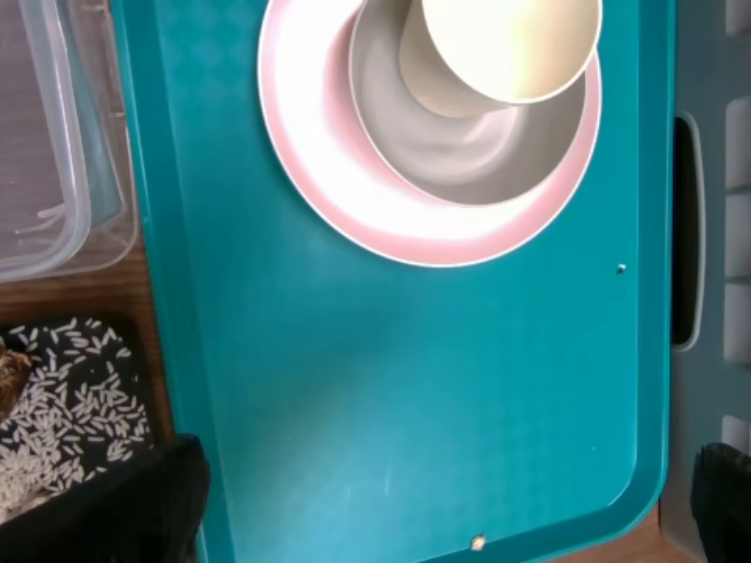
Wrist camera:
Ignoring sideways offset, the cup is ahead of the fingertips along the approach axis by 14.3 cm.
Viewed through the wrist-mounted camera, the cup is displaced vertically from the gripper's boresight by 6.5 cm up.
Looking down the gripper's axis, the fingertips are behind the tray located at 424,407 by 17.2 cm.
Relative to the gripper, the tray located at 424,407 is on the left.
The arm's lateral step to align the jaws with the cup is 1.7 cm to the right.
